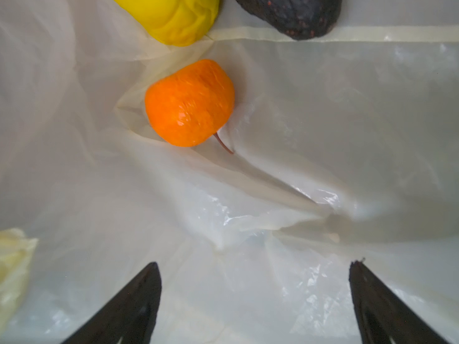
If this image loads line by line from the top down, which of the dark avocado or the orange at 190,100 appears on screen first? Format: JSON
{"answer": "the dark avocado"}
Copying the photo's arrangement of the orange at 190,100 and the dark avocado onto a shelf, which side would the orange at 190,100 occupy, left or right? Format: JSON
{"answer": "left"}
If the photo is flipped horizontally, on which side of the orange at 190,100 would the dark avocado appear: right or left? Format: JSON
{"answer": "left"}
